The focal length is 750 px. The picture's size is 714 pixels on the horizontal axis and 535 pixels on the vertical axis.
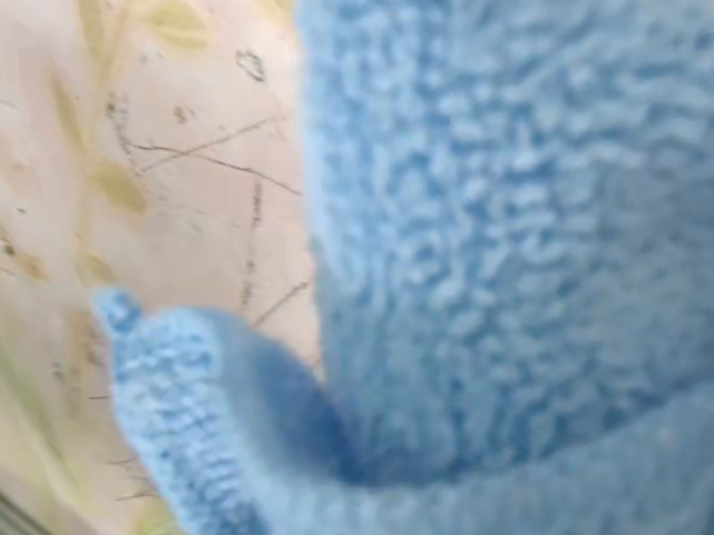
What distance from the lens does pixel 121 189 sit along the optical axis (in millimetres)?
289

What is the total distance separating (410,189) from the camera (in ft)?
0.179

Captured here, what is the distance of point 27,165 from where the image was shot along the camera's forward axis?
33.8cm

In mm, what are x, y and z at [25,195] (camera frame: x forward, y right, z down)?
(352, -122, -26)

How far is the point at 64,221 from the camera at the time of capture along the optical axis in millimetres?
336

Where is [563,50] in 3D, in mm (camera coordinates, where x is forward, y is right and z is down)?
(51, 14, -14)

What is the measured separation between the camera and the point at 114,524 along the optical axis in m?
0.461

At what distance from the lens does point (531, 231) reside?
5.3cm

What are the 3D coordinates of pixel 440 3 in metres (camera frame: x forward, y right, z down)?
(0.053, 0.006, -0.017)

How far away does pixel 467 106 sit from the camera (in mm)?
52

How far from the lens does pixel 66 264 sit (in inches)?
13.85

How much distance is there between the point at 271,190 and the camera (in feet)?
0.737
